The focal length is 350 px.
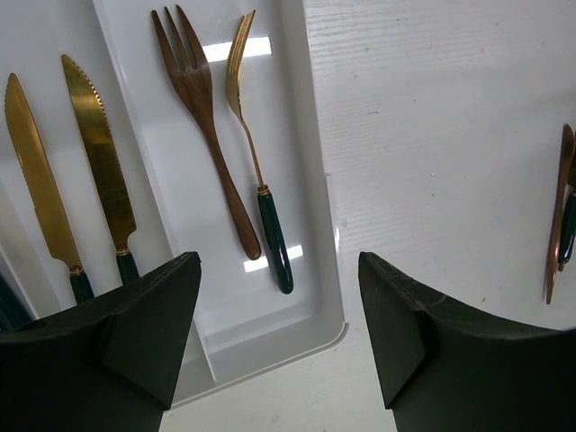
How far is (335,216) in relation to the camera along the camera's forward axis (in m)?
0.24

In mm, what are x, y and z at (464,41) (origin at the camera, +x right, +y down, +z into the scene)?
(135, -139, 270)

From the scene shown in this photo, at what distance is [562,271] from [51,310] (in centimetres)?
51.4

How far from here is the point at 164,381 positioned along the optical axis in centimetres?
11.0

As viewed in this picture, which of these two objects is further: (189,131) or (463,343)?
(189,131)

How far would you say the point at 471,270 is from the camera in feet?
1.18

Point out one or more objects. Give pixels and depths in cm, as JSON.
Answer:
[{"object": "tray", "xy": [317, 225], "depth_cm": 27.2}]

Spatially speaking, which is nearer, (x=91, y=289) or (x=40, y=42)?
(x=40, y=42)

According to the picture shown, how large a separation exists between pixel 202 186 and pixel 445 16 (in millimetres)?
217

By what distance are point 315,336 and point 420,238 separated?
131 millimetres

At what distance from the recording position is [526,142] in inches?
12.89

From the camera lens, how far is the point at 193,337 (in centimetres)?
26.7

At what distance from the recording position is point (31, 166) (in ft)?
0.64

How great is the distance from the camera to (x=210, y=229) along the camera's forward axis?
0.24 metres

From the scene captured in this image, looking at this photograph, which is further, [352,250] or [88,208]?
[352,250]

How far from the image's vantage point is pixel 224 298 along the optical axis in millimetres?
266

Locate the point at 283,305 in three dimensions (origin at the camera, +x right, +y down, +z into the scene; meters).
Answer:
(-0.006, 0.069, 0.287)

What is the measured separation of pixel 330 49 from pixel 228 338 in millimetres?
227
